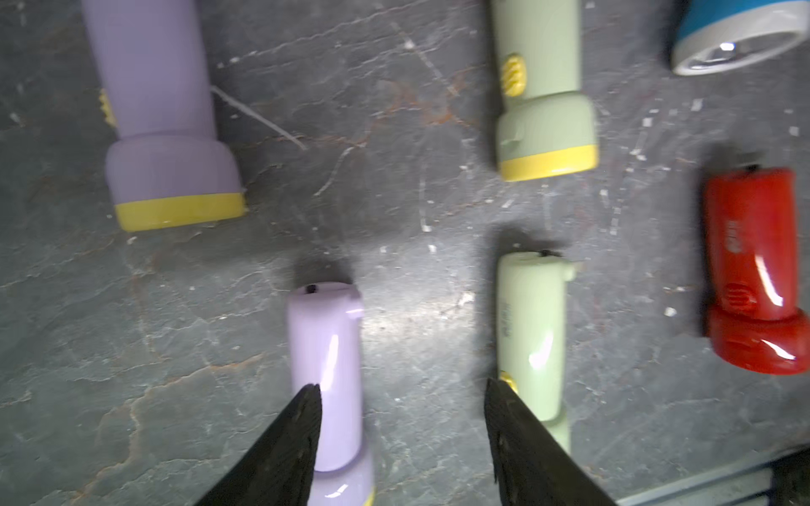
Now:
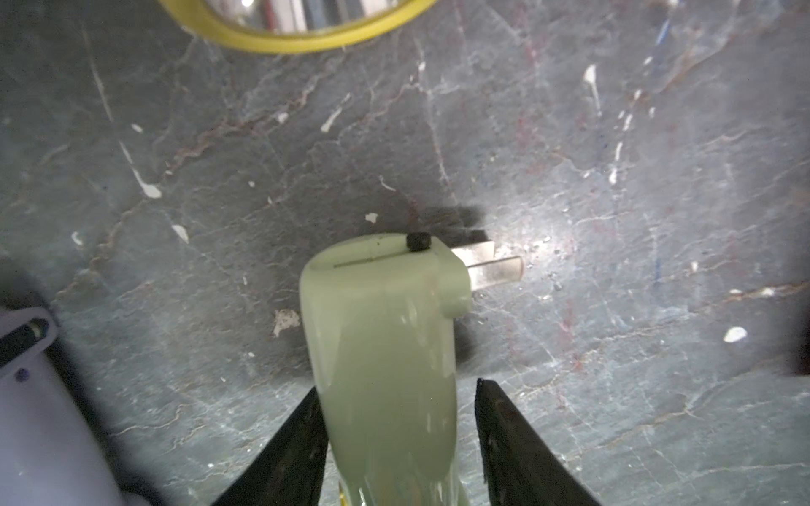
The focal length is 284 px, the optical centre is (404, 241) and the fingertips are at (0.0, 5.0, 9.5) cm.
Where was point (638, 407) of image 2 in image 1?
[631, 356]
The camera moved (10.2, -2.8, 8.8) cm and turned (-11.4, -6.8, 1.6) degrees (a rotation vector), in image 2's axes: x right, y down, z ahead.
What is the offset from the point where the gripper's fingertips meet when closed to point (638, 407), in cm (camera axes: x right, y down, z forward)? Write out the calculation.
Same point in image 1: (631, 356)
Lens distortion: small
Without the rotation = (631, 356) rotated by (11.4, 6.8, -1.6) degrees = (678, 296)
Shift in y = 296 - 407 = -111 px
Pixels from centre = 296 - 241 = 55 px
Depth = (focal length * move down - pixels from centre * move ahead) / shift = (284 * (-2.8) - 55 * 8.8) / (-111) = (-795.2 - 484) / (-111) = -1279.2 / (-111) = 11.5 cm
Right of the camera: about 9.5 cm
Down from the camera: about 6.3 cm
Offset = (right, down, depth) - fingertips = (9.5, 6.3, 11.5) - (0.0, 5.0, 9.5) = (9.5, 1.3, 2.0) cm
Between the fingers? no
